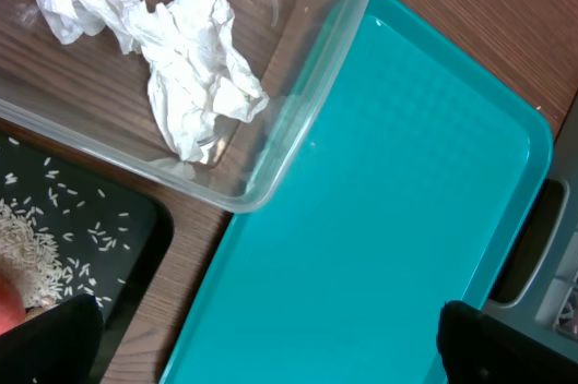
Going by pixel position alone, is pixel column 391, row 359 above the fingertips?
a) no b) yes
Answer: a) no
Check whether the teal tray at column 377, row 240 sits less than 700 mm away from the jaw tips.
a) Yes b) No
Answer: a) Yes
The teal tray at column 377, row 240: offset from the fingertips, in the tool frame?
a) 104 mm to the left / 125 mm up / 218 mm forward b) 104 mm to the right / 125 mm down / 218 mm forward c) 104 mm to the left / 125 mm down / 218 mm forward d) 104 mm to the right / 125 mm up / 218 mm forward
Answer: b) 104 mm to the right / 125 mm down / 218 mm forward
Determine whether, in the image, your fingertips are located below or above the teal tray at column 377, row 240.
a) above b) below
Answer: b) below
